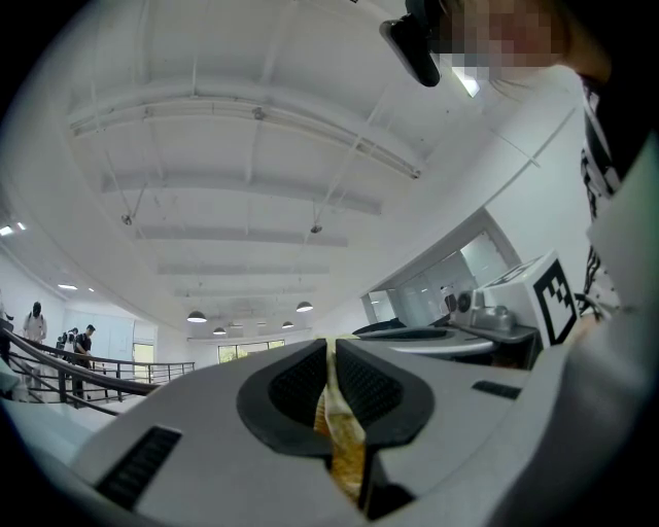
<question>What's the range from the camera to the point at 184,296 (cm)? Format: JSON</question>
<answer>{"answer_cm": 398.4}</answer>
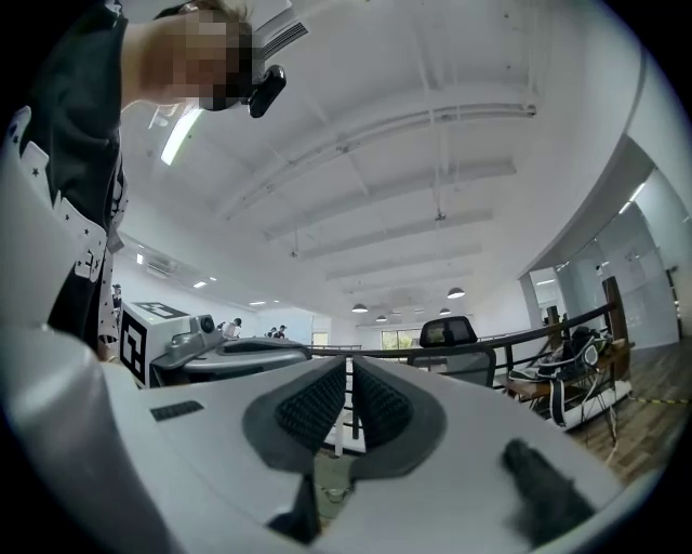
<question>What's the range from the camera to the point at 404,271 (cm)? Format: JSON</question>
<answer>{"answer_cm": 556.0}</answer>
